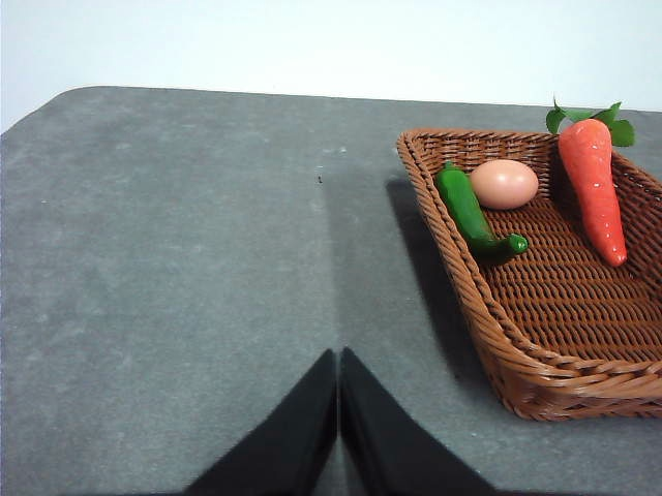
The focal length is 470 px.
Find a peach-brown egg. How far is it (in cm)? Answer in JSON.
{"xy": [504, 183], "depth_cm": 40.2}
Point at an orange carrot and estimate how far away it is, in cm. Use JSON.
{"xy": [595, 186], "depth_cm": 38.2}
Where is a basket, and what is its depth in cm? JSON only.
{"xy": [486, 311], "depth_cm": 23.0}
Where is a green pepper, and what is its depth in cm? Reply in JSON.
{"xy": [471, 212], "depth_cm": 36.4}
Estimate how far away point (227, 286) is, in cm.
33.6
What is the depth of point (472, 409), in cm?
26.1
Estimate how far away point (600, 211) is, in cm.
37.0
